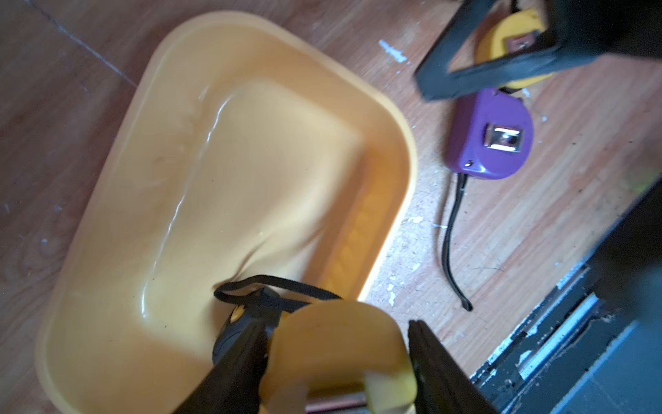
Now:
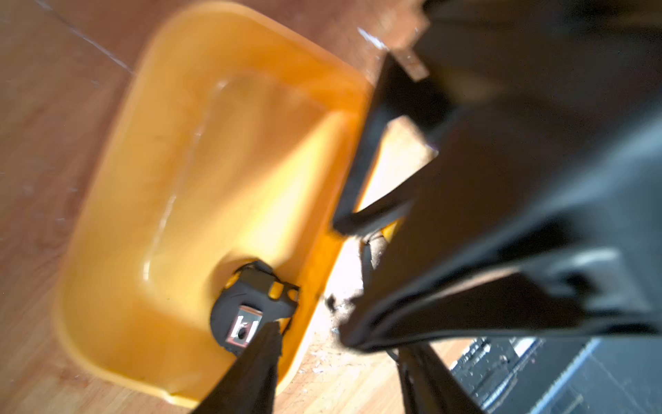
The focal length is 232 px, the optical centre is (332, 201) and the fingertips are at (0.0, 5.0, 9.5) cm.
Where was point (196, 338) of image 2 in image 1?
[196, 369]
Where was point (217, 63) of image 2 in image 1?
[226, 75]
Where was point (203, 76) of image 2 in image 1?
[211, 88]
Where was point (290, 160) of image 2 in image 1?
[301, 180]
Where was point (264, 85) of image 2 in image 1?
[277, 98]
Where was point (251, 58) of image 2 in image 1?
[264, 70]
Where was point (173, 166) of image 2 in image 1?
[174, 185]
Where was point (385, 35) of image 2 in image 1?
[407, 48]
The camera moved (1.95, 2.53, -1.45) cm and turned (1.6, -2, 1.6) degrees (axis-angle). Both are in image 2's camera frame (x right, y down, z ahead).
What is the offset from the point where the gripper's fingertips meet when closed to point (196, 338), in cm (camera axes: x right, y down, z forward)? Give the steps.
Same point in image 1: (196, 369)
Lens distortion: small
Corrected for the turn = (196, 369) rotated by (-1.6, 2, -1.6) degrees = (209, 379)
Disparity in y = 379 − 338 = 41 px
Pixels from centre = 379 − 201 = 178 px
Depth = (focal length × move down − pixels from centre × move ahead) ÷ disparity = (232 × 2.53 − 178 × (-1.45)) ÷ 41 = (586.96 − (-258.1)) ÷ 41 = 845.06 ÷ 41 = 20.6 cm
Right of the camera ≈ -12.2 cm
Down from the camera ≈ 11.4 cm
Offset = (right, down, depth) − fingertips = (-12.2, 11.4, 20.6) − (0.0, 5.0, 9.5) = (-12.2, 6.4, 11.1) cm
Is that point where the fingertips would close? no
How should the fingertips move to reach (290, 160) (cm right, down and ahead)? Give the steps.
Same point in image 1: (301, 180)
Lens distortion: small
Corrected for the turn = (301, 180) rotated by (-1.6, 2, -1.6) degrees = (309, 187)
Disparity in y = 187 − 160 = 27 px
Pixels from centre = 187 − 201 = -14 px
Depth = (focal length × move down − pixels from centre × move ahead) ÷ disparity = (232 × 2.53 − (-14) × (-1.45)) ÷ 27 = (586.96 − 20.3) ÷ 27 = 566.66 ÷ 27 = 21.0 cm
Right of the camera ≈ -3.8 cm
Down from the camera ≈ -3.5 cm
Offset = (right, down, depth) − fingertips = (-3.8, -3.5, 21.0) − (0.0, 5.0, 9.5) = (-3.8, -8.5, 11.5) cm
Is that point where the fingertips would close? no
